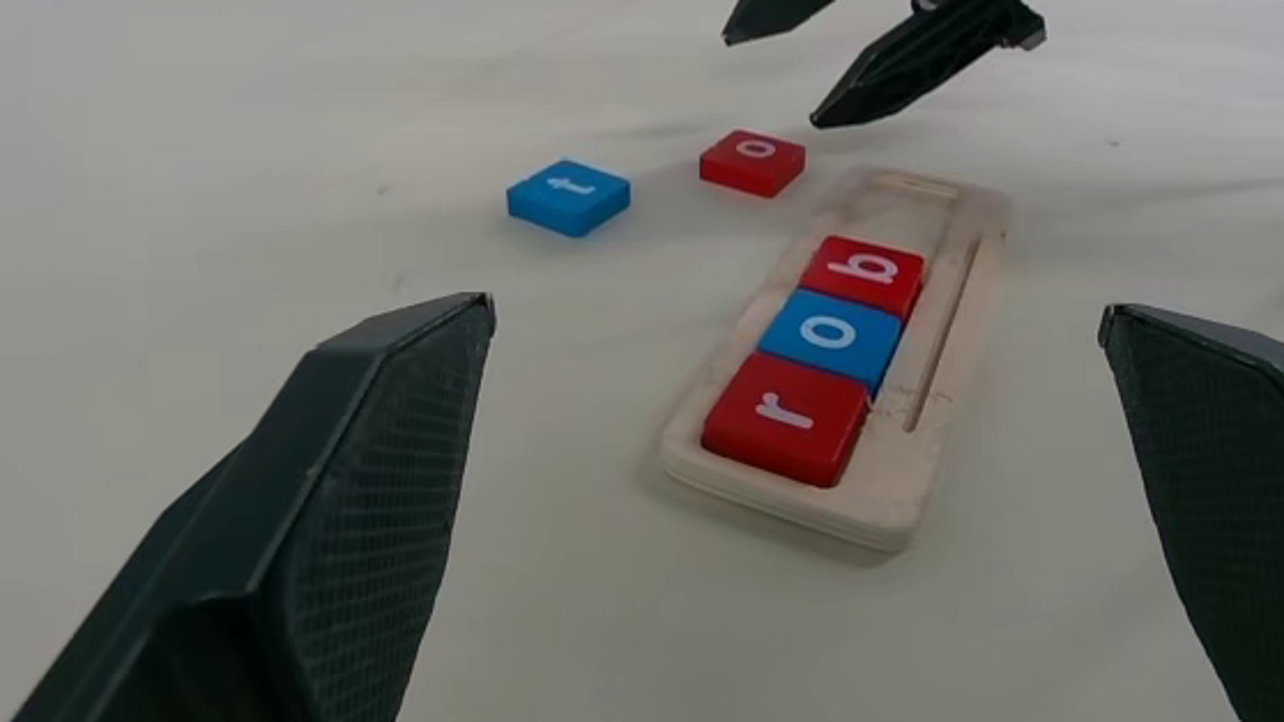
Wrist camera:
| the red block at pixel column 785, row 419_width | 3.4 cm |
